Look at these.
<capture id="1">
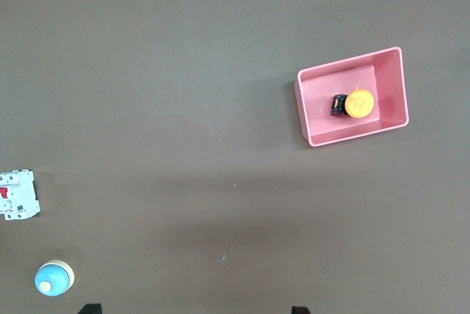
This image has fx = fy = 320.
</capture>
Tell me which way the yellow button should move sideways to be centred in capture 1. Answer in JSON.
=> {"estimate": "left"}
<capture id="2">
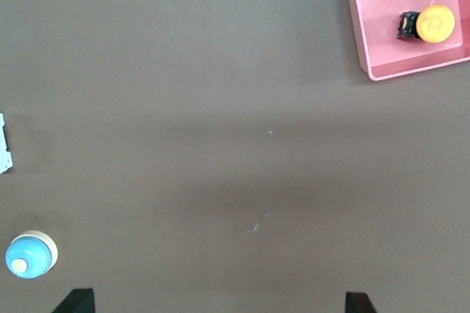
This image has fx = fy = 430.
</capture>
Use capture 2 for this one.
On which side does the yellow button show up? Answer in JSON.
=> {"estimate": "right"}
